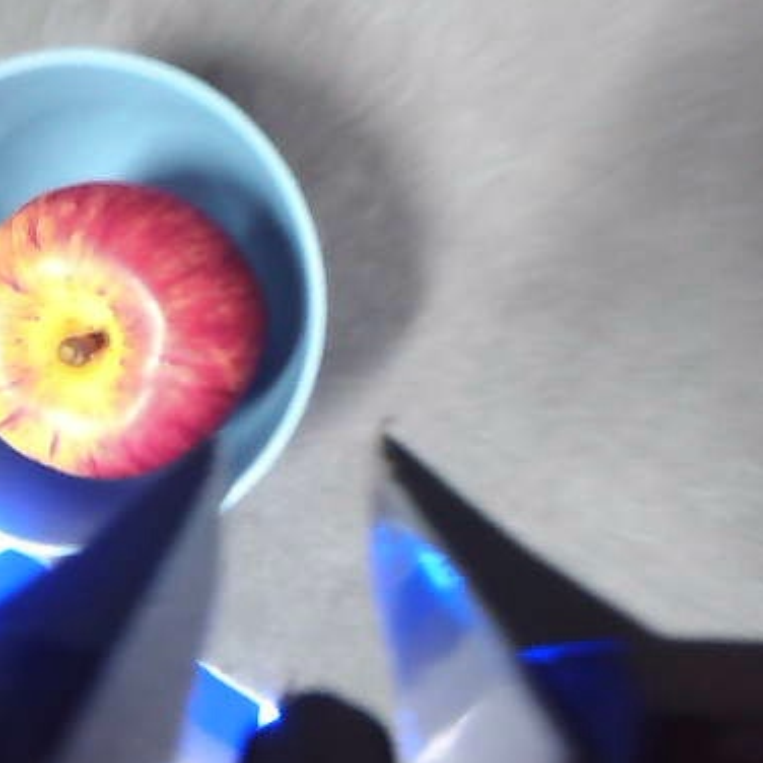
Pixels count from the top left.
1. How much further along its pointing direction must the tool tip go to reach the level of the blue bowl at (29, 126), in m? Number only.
0.133
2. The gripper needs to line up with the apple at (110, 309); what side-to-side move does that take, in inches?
1.8 left
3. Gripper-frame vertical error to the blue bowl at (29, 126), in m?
0.021 up
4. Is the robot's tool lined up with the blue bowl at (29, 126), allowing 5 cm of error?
No.
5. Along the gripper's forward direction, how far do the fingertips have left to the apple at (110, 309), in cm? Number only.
8.0
